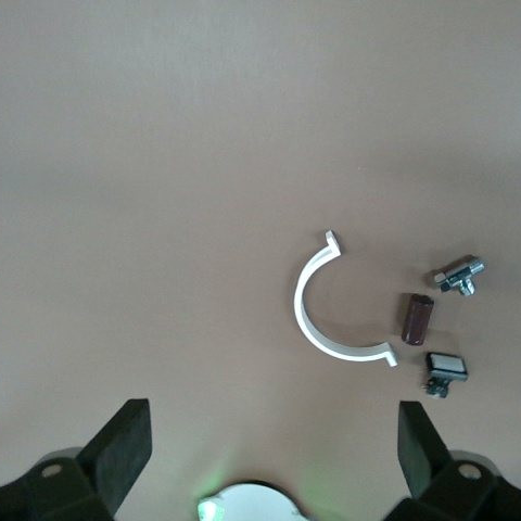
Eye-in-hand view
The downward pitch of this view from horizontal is 67 degrees.
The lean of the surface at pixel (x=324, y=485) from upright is 90 degrees.
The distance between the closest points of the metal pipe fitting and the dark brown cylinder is 0.018 m.
